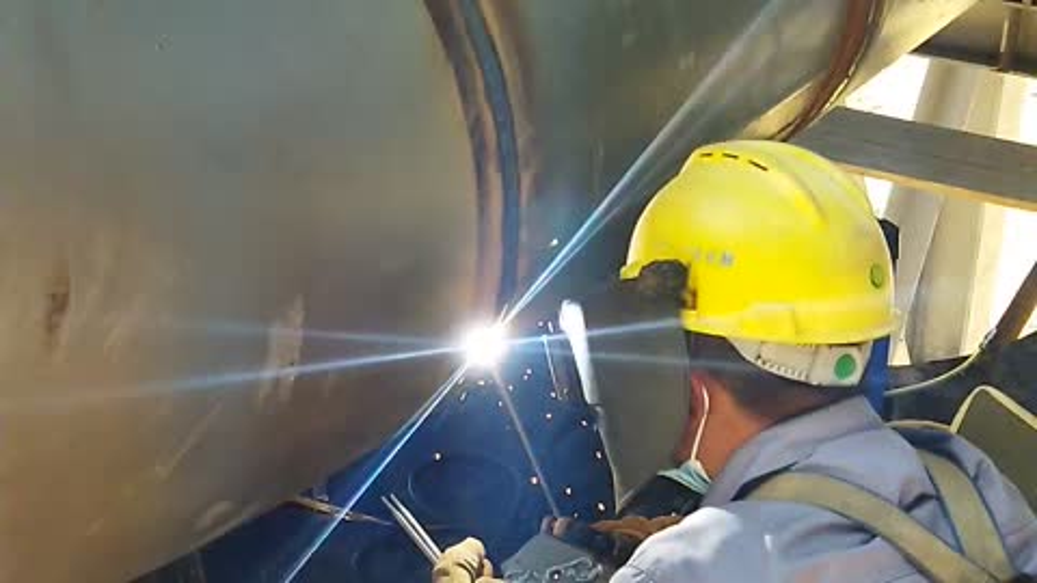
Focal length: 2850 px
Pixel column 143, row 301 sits 2.32 m from the camera.
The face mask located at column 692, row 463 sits 2.81 m from the camera.
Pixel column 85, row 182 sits 2.24 m from the camera.
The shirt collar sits 2.66 m from the camera.
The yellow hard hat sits 2.71 m from the camera.
